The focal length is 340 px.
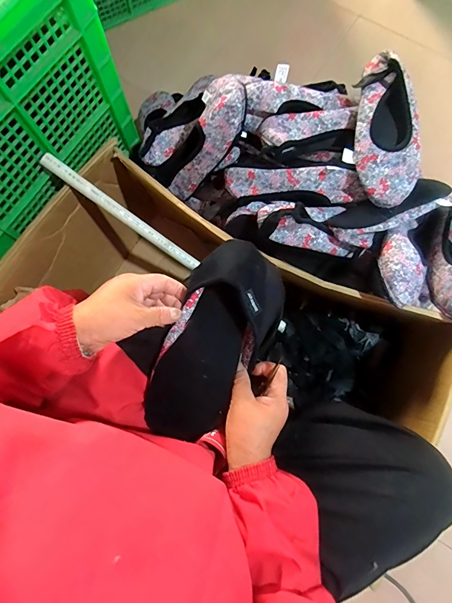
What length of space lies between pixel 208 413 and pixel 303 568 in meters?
0.177

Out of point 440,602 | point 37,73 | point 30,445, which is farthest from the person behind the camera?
point 440,602

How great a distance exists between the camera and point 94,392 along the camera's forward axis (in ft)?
1.320

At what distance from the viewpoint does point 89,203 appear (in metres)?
0.688

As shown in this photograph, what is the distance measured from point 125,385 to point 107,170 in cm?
45.6

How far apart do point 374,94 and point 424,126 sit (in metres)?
0.621

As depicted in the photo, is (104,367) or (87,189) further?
(87,189)

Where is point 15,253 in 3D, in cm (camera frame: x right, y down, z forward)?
(-36.9, -8.4, 60.2)

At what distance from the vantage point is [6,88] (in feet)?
1.524

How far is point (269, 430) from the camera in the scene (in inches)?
14.91

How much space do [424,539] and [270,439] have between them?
0.741ft

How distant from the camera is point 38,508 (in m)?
0.203

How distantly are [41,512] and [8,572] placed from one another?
0.031 metres

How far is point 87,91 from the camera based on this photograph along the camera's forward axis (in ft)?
1.983

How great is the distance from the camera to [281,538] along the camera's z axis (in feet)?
1.081

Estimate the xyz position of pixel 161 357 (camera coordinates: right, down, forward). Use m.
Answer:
(-0.078, 0.067, 0.411)

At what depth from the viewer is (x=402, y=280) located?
1.740ft

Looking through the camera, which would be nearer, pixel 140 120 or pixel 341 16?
pixel 140 120

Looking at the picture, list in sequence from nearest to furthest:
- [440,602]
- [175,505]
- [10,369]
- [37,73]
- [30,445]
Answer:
[30,445]
[175,505]
[10,369]
[37,73]
[440,602]

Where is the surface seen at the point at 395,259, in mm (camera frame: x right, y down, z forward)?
(267, -66, 537)

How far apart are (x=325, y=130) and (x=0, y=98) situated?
50.9cm

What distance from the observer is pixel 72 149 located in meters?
0.647

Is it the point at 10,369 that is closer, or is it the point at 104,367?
the point at 10,369
